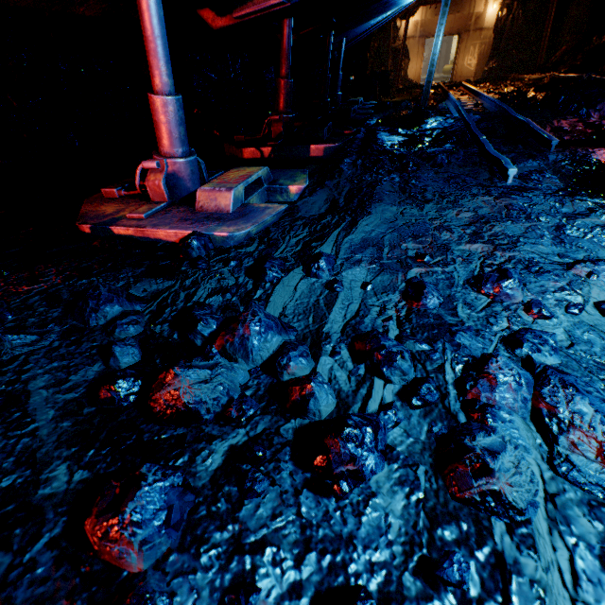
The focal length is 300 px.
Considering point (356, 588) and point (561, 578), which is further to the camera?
point (561, 578)

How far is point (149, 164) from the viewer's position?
2617 millimetres

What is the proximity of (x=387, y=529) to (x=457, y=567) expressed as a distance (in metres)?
0.17

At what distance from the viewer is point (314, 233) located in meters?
2.33

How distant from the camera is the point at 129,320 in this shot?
1.52 metres

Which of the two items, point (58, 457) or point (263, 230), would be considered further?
point (263, 230)

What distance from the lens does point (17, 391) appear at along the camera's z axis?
1.17 metres

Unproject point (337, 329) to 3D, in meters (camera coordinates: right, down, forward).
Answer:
(0.17, 0.13, 1.50)

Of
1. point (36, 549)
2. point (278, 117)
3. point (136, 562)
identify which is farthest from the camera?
point (278, 117)

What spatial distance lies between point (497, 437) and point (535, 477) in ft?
0.43

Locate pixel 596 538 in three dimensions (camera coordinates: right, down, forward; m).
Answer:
(0.77, 0.61, 0.79)

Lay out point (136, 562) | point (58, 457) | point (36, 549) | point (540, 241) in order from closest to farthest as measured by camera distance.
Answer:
point (136, 562) → point (36, 549) → point (58, 457) → point (540, 241)

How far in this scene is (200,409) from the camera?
1067mm

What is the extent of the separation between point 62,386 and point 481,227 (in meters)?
2.72

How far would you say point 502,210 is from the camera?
2535 mm

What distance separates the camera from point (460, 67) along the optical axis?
17.9 meters

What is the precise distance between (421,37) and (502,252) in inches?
885

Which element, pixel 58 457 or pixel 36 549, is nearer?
pixel 36 549

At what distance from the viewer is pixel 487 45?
655 inches

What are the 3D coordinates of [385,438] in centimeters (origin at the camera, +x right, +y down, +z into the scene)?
(28, 45, 101)

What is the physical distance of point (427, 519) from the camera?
0.82 meters

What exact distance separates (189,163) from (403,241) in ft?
6.63

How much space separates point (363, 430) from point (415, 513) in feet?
0.81
